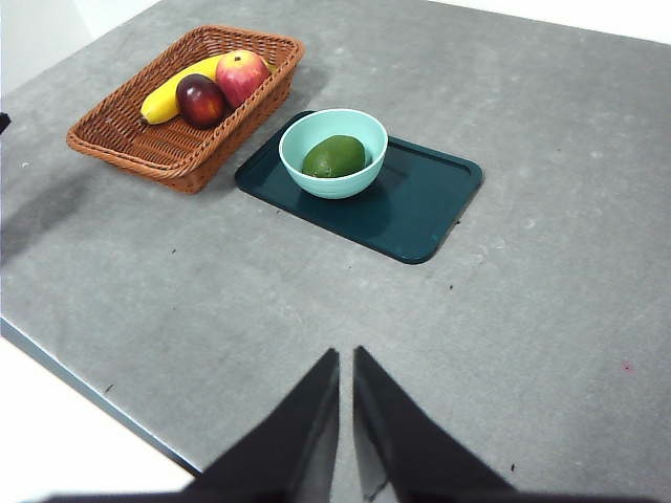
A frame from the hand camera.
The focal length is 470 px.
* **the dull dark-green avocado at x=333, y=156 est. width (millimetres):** 67
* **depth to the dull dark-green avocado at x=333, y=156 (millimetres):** 516
